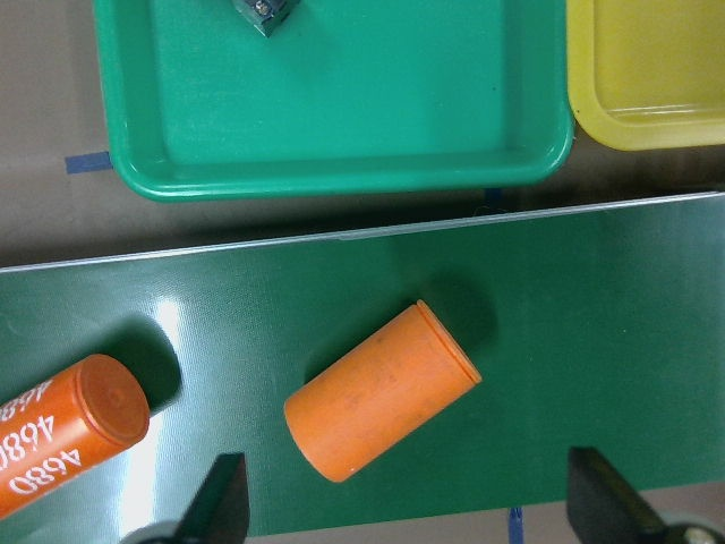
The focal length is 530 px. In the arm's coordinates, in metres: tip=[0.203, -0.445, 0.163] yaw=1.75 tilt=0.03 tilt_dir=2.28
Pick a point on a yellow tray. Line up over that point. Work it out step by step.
Yellow tray: at (646, 57)
Going straight down, the gripper lands at: (388, 387)
Error right in the image ~ 0.160 m
Error up in the image ~ 0.163 m
Image right, in the arm's axes = (cos(yaw), sin(yaw)) = (cos(1.75), sin(1.75)) = (-0.178, 0.984)
Image up, in the arm's axes = (-sin(yaw), cos(yaw)) = (-0.984, -0.178)
Move = error right * image right + error up * image up = 0.160 * (-0.178, 0.984) + 0.163 * (-0.984, -0.178) = (-0.189, 0.128) m
New position = tip + move = (0.203, -0.445) + (-0.189, 0.128) = (0.014, -0.317) m
Distance to move = sqrt((-0.189)**2 + 0.128**2) = 0.228 m
Lined up before the move (within 0.02 m)? 0.228 >= 0.02, so no
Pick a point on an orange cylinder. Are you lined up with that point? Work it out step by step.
Orange cylinder: at (409, 371)
Going straight down, the gripper lands at: (388, 387)
Error right in the image ~ 0.009 m
Error up in the image ~ 0.006 m
Image right, in the arm's axes = (cos(yaw), sin(yaw)) = (cos(1.75), sin(1.75)) = (-0.178, 0.984)
Image up, in the arm's axes = (-sin(yaw), cos(yaw)) = (-0.984, -0.178)
Move = error right * image right + error up * image up = 0.009 * (-0.178, 0.984) + 0.006 * (-0.984, -0.178) = (-0.008, 0.008) m
New position = tip + move = (0.203, -0.445) + (-0.008, 0.008) = (0.195, -0.437) m
Distance to move = sqrt((-0.008)**2 + 0.008**2) = 0.011 m
Lined up (within 0.02 m)? 0.011 < 0.02, so yes
